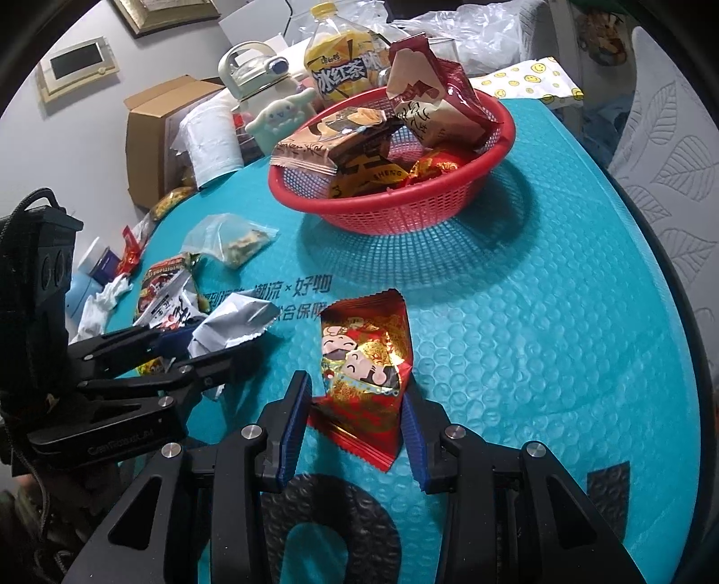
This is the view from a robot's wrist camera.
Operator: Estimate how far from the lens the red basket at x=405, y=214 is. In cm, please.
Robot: around 14.3 centimetres
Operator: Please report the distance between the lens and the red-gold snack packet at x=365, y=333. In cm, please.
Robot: around 11.2 centimetres
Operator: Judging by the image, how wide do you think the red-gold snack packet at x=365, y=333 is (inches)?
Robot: around 1.3 inches
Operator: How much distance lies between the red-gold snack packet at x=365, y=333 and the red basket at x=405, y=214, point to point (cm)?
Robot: around 7.3 centimetres
